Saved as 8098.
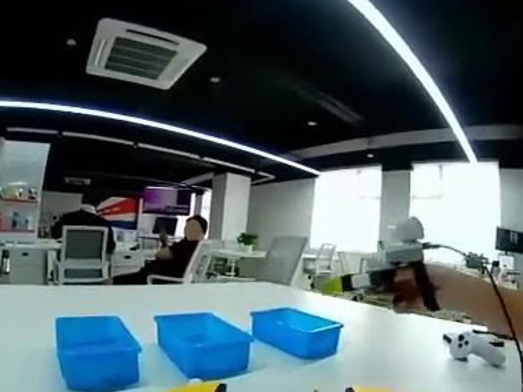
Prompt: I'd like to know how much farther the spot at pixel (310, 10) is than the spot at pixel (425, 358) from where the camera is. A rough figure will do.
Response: 148 cm, approximately.

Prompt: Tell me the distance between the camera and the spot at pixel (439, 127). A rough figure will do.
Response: Depth: 339 cm.

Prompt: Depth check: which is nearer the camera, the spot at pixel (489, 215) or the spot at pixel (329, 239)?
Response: The nearer one is the spot at pixel (489, 215).

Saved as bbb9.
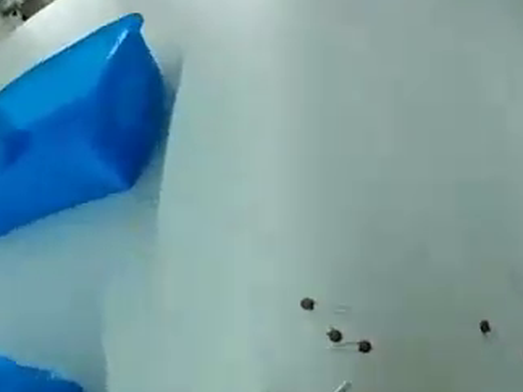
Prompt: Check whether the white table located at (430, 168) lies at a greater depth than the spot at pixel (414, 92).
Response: no

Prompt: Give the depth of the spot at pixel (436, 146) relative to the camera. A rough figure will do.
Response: I'd say 16 cm.

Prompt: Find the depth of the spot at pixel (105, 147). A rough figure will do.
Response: 16 cm or so.

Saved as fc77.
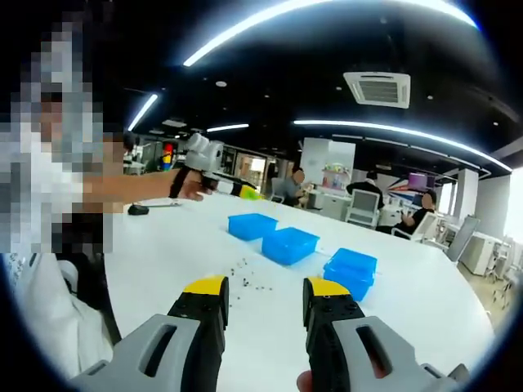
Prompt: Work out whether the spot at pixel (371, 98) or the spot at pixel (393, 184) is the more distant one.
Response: That would be the spot at pixel (393, 184).

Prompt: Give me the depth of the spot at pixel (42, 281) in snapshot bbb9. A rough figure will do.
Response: Maybe 18 cm.

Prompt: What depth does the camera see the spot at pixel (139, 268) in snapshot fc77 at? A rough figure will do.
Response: 26 cm from the camera.

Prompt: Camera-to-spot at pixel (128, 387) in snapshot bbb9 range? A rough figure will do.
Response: 13 cm from the camera.

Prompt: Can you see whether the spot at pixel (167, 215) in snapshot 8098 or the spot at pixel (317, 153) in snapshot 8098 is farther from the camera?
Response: The spot at pixel (317, 153) in snapshot 8098 is further.

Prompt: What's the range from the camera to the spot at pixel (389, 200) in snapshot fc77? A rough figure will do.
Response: Approximately 375 cm.

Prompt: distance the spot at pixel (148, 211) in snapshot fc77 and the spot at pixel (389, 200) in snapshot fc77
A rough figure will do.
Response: roughly 497 cm

